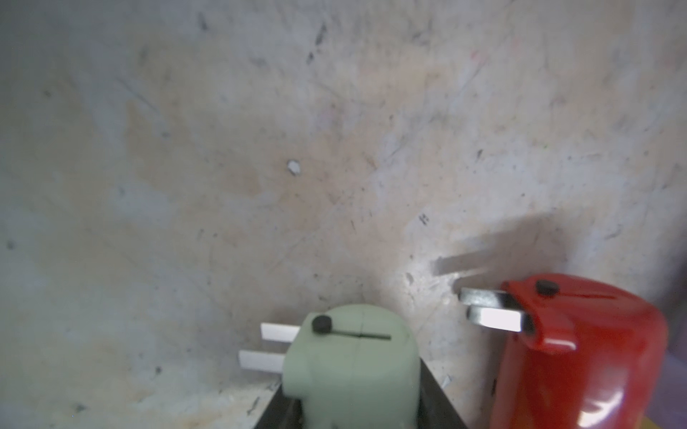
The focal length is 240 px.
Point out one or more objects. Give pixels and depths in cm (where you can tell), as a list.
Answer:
- pale green plastic flashlight (352, 356)
- glossy red plastic flashlight (580, 353): 6.7 cm
- black stud (321, 323)

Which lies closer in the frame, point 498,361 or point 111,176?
point 111,176

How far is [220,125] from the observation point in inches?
2.65

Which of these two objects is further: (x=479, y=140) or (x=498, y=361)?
(x=498, y=361)

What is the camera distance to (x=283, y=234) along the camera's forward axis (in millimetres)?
77

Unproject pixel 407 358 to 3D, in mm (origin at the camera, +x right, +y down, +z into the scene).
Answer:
(15, 33, 66)

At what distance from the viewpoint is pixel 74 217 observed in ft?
0.23

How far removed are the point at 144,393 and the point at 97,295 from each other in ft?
0.13

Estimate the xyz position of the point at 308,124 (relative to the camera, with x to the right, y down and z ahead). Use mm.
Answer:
(-12, -28, 69)

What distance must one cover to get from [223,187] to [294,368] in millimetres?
53

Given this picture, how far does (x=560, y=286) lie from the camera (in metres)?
0.08

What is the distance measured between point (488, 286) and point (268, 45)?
10.1cm

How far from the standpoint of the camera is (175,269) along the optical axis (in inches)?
3.05

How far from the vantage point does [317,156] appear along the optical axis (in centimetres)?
7.2

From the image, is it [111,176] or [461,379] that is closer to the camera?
[111,176]

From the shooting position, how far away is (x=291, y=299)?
0.275 ft

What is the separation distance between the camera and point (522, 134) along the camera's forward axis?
74 mm

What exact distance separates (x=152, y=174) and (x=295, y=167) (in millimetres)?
41
